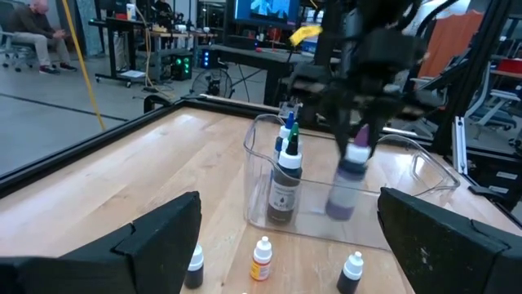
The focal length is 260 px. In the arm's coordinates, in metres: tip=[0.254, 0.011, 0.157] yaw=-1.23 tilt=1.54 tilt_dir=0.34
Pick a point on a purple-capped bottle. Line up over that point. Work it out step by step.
Purple-capped bottle: pixel (349, 176)
Going straight down, the gripper lands: below the picture
Offset right in the picture ≈ 0.101 m
Offset up in the picture ≈ 0.181 m
Picture right, in the arm's axes = (cos(yaw), sin(yaw)) = (cos(-1.23), sin(-1.23)) = (0.334, -0.942)
Picture up, in the arm's axes = (-sin(yaw), cos(yaw)) = (0.942, 0.334)
Move = offset right × picture right + offset up × picture up = 0.101 × (0.334, -0.942) + 0.181 × (0.942, 0.334) = (0.204, -0.035) m
New position = tip + move = (0.254, 0.011) + (0.204, -0.035) = (0.458, -0.024) m
Distance to move = √(0.204² + (-0.035)²) = 0.207 m
Already lined up (within 0.02 m)? 0.207 ≥ 0.02, so no
